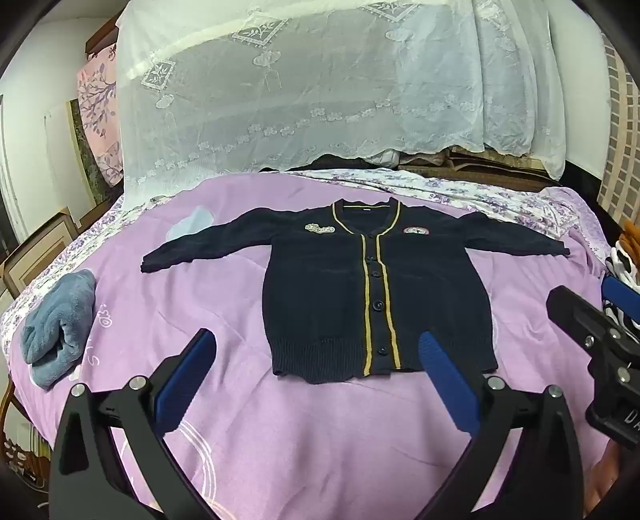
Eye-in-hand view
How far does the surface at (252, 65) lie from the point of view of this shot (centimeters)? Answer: Roughly 61.5 centimeters from the viewpoint.
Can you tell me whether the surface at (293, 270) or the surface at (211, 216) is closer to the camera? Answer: The surface at (293, 270).
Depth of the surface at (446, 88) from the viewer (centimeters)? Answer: Around 53.9 centimeters.
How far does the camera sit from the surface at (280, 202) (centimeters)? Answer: 60.2 centimeters, roughly.
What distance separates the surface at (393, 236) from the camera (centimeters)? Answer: 42.8 centimeters from the camera.
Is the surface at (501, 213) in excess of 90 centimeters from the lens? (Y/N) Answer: N
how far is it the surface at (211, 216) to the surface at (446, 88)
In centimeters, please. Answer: Approximately 79.2 centimeters.
